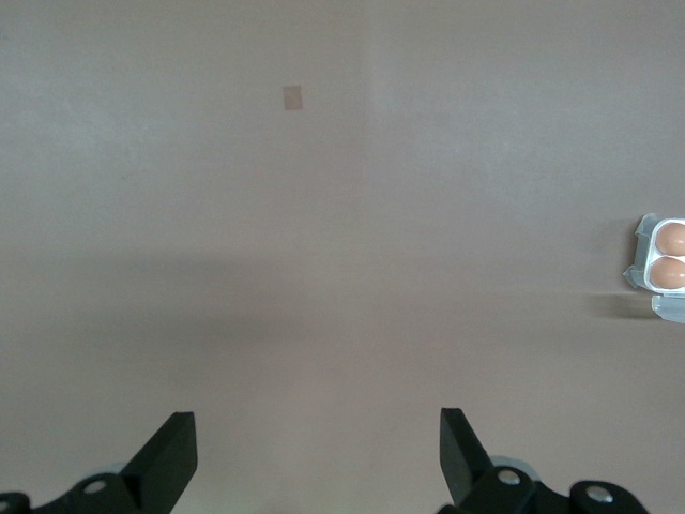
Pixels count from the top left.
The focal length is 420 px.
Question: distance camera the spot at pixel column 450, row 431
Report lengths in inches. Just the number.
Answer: 5.5

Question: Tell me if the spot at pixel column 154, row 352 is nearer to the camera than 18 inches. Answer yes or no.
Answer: No

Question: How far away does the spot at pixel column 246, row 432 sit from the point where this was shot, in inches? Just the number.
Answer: 24.3

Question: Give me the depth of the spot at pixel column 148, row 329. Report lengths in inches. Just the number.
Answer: 23.3

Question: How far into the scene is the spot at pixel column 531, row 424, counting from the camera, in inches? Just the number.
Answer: 24.3

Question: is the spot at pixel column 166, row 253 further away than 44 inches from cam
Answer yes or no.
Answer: No

